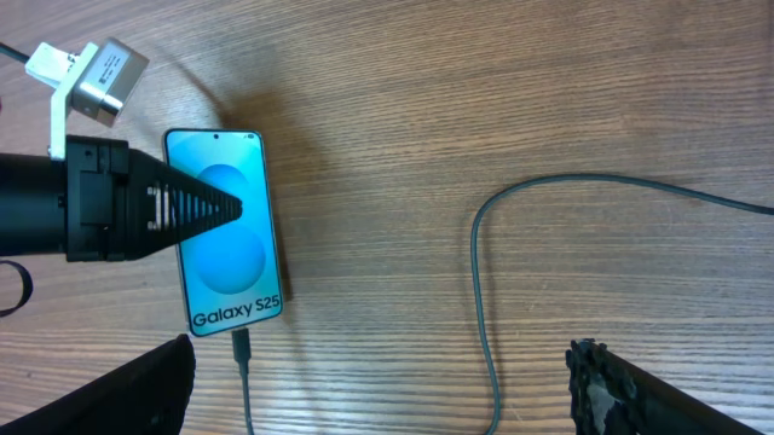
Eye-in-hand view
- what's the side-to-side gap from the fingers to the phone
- left: 11.4 cm
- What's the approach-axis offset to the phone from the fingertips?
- about 17.3 cm
